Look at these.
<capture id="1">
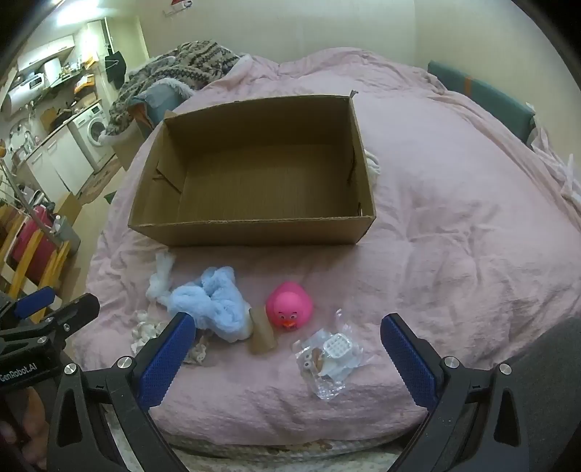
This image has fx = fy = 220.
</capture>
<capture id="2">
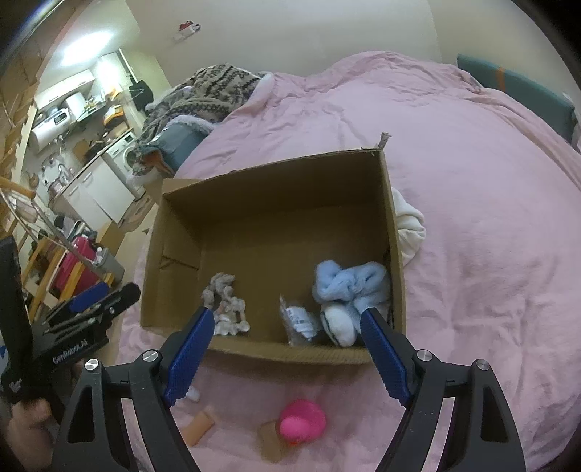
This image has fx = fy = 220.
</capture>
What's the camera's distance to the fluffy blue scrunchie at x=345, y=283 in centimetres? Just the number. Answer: 20.1
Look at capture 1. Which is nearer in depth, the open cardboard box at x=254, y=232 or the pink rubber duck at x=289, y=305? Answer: pink rubber duck
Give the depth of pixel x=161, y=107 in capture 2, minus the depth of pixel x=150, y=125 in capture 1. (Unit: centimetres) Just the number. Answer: 31.3
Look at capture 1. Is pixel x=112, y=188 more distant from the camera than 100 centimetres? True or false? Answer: true
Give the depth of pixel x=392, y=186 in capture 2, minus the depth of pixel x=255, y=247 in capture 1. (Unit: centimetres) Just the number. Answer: 6.0
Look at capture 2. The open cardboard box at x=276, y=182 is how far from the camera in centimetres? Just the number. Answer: 24.6
